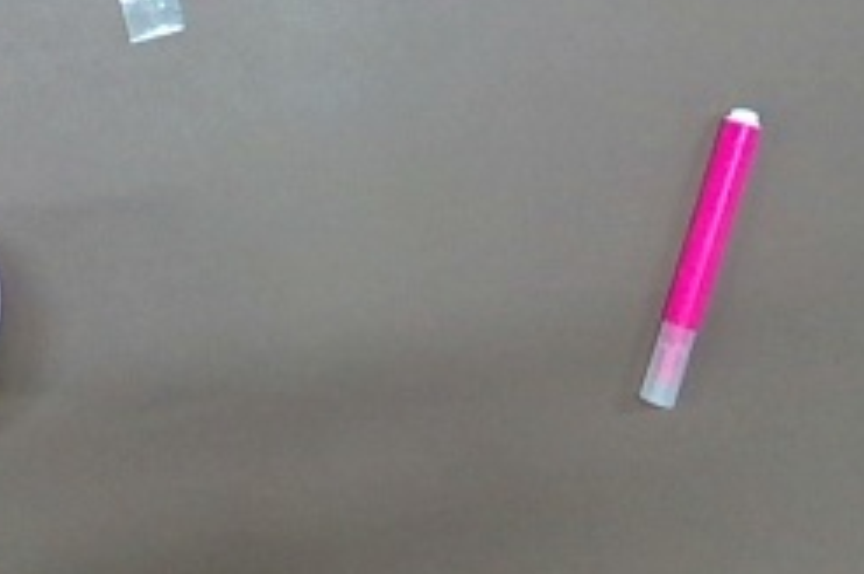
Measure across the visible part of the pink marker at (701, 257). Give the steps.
Actual size: about 13.3 cm
Edge pixels: (655, 407), (747, 110)
Size in the image = sqrt((747 - 655)^2 + (407 - 110)^2) = 311 px
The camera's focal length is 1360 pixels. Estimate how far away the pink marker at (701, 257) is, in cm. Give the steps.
Depth = focal length * actual size / size in the image = 1360 * 13.3 / 311 = 58.2 cm
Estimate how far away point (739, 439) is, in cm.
58.5
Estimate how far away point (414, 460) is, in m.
0.582
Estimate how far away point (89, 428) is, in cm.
57.7
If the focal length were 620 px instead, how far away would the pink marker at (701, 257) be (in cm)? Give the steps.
Depth = focal length * actual size / size in the image = 620 * 13.3 / 311 = 26.5 cm
